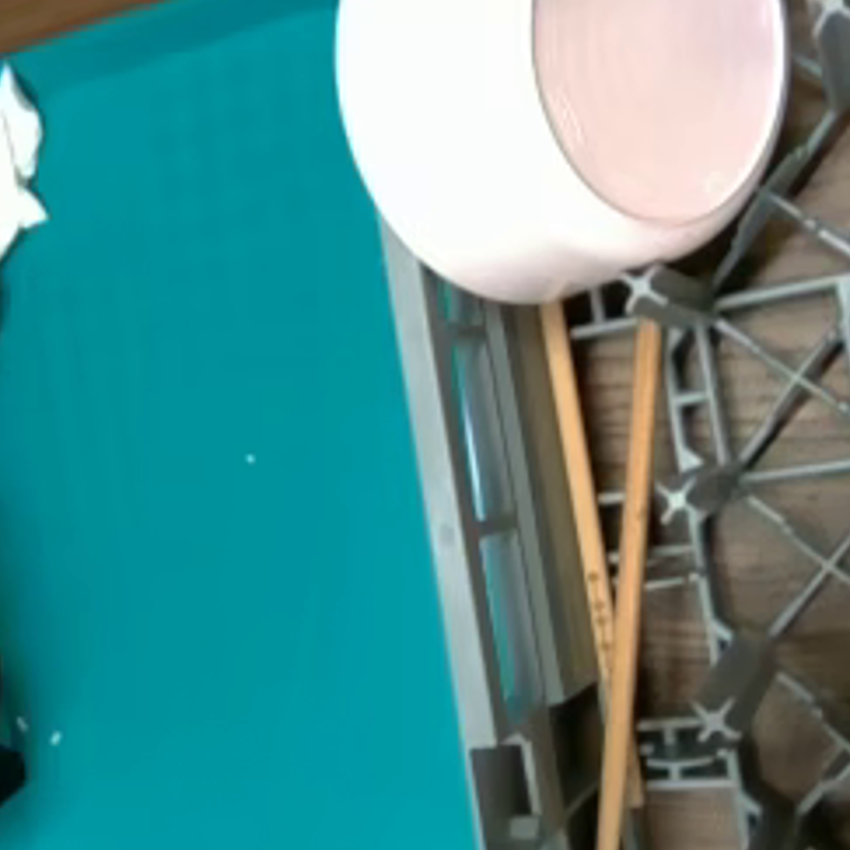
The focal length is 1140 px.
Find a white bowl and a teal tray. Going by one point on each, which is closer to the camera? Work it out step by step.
White bowl: at (564, 1), depth: about 24.2 cm
Teal tray: at (138, 512), depth: about 44.9 cm
Comparison: 24.2 < 44.9
Answer: white bowl
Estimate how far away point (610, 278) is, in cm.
28.2
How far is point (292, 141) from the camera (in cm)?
41.3
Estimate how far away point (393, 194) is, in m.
0.27
